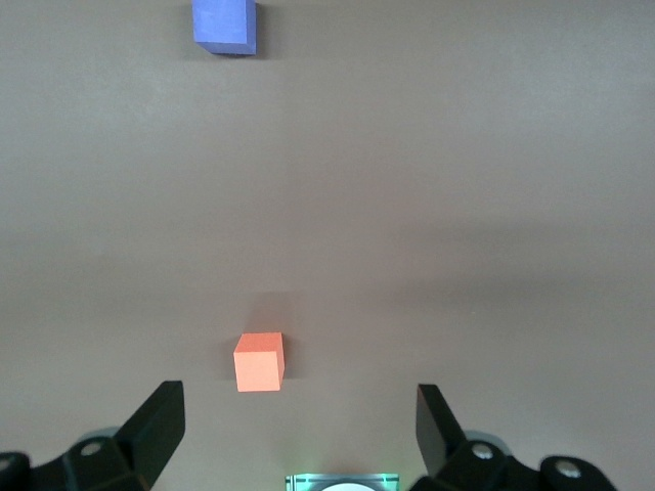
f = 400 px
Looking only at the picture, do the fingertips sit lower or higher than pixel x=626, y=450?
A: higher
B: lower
A: higher

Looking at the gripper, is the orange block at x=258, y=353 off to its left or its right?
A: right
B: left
B: left

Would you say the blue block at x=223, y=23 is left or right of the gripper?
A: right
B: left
B: left

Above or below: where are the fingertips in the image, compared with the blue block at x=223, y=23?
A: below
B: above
A: below

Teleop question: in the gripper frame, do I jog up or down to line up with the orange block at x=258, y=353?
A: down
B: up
A: down

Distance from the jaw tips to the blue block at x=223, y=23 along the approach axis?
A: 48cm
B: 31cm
B: 31cm

